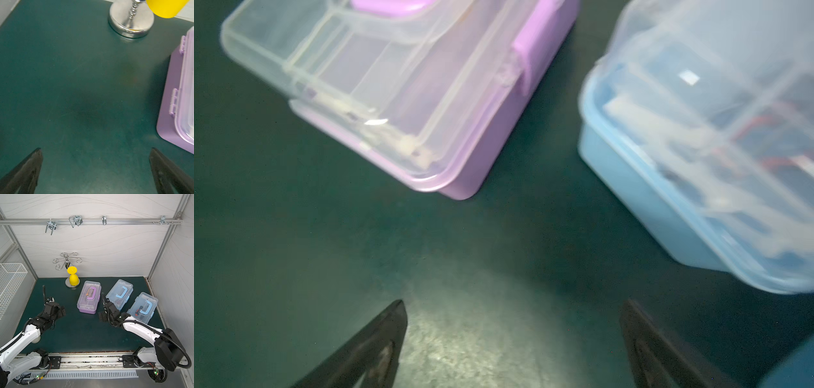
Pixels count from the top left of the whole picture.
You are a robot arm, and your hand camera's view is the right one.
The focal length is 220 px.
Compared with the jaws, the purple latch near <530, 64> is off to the right.
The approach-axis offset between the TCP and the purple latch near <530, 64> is 5.0 inches.
